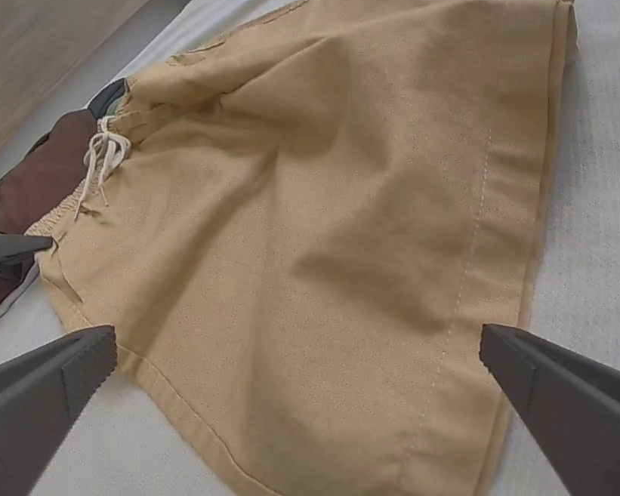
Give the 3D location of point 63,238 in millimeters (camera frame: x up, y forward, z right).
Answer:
(-2, 360, -247)

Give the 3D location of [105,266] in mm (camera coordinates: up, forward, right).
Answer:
(-21, 288, -157)

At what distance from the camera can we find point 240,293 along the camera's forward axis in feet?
0.654

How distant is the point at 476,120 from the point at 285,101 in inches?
4.33

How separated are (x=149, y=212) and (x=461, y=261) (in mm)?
260

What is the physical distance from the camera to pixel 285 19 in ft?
1.227

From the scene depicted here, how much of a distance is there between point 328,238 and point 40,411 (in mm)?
97

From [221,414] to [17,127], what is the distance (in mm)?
961

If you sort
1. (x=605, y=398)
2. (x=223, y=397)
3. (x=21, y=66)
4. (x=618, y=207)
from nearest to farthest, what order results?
(x=605, y=398) < (x=618, y=207) < (x=223, y=397) < (x=21, y=66)

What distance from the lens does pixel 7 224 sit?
42.0cm

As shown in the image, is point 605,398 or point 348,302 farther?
point 348,302

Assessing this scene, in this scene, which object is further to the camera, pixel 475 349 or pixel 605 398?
pixel 475 349

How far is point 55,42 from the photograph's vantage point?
795 mm

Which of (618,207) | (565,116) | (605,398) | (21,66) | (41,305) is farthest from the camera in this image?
(21,66)

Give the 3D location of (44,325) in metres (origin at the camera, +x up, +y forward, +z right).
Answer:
(-0.080, 0.313, -0.230)

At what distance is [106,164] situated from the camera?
0.369m

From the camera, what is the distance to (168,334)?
213 mm

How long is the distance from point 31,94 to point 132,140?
2.178ft

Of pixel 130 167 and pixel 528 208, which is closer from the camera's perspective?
pixel 528 208

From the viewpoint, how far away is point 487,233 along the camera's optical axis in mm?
123

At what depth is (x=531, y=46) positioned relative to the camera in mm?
114

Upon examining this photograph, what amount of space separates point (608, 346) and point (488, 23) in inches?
4.60

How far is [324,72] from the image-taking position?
0.176m
